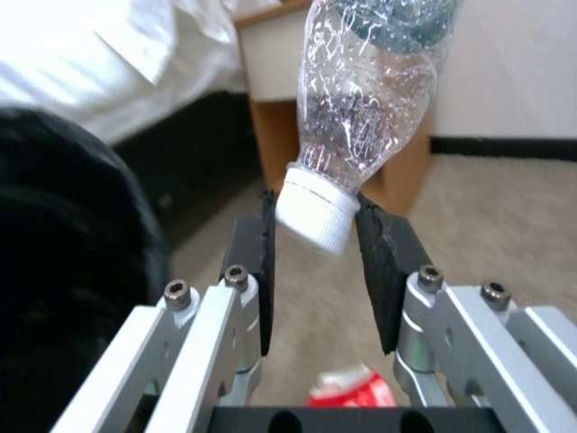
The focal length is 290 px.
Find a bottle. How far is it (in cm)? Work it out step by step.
Location: (375, 53)
Edges: (297, 97), (414, 131)
Size in pixels = √((414 - 297)² + (131 - 97)²) = 122 px
Actual size ≈ 5.1 cm
Distance from the camera = focal length × actual size / size in pixels = 290 × 5.1 / 122 = 12.1 cm
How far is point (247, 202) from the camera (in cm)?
104.8
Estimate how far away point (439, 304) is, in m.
0.074
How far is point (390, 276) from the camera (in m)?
0.091
